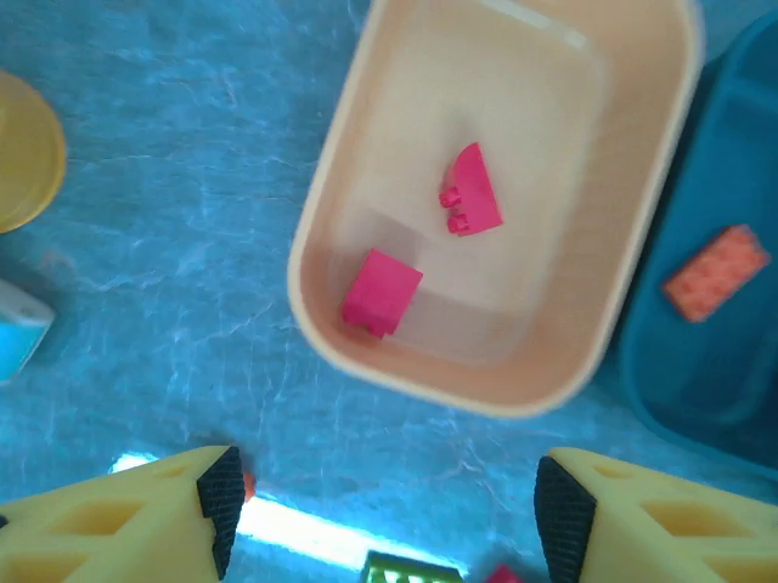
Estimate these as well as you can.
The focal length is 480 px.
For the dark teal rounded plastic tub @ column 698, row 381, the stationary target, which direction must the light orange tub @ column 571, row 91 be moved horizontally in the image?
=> right
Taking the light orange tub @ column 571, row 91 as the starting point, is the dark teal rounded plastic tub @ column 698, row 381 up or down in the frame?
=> down
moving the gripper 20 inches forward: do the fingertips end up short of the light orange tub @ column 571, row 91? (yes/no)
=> no
